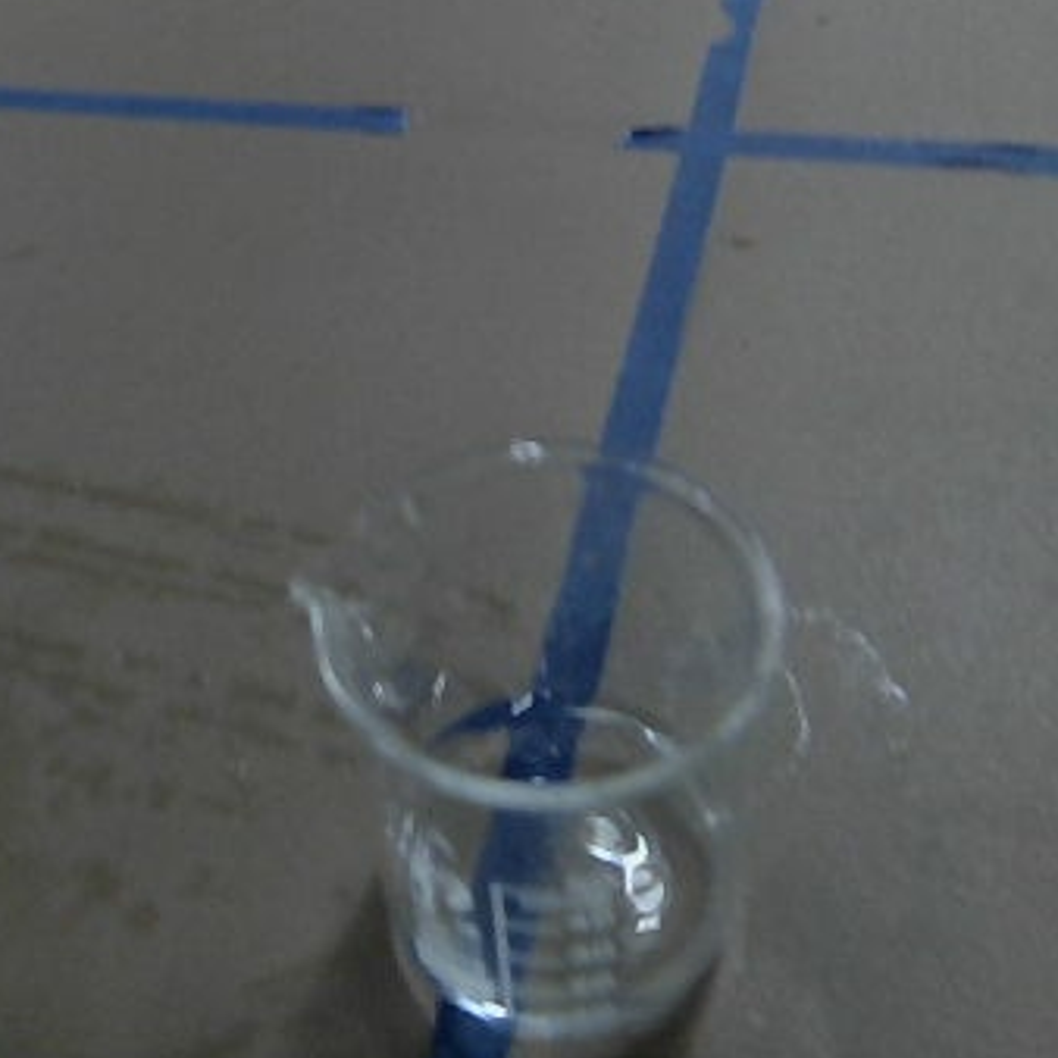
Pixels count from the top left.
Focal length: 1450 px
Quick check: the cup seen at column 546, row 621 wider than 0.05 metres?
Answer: Yes.
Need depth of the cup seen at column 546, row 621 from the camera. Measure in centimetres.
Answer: 22.9 centimetres.
